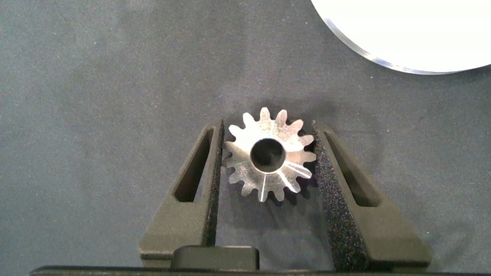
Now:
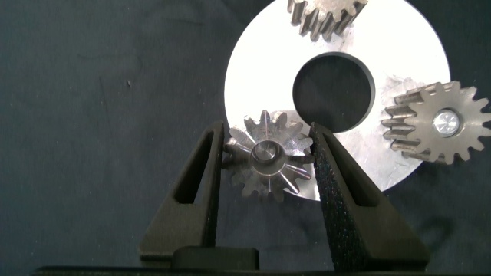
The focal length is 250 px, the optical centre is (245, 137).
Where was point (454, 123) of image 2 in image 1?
out of view
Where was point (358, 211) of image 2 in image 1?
on the gripper
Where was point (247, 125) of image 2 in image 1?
moved
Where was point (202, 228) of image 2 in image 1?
on the gripper
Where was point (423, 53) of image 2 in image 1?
out of view
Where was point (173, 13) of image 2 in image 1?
out of view
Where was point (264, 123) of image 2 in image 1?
moved
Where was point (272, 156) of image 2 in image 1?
moved
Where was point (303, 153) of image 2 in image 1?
moved
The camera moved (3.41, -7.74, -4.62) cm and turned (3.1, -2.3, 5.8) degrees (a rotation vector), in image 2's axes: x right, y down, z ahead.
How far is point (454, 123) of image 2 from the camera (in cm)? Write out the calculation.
Same point in image 1: out of view, so can't triangulate
Estimated depth ≈ 12.9 cm
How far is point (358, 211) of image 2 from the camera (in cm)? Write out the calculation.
Same point in image 1: it moves with the camera, so can't triangulate
Estimated depth ≈ 7.5 cm
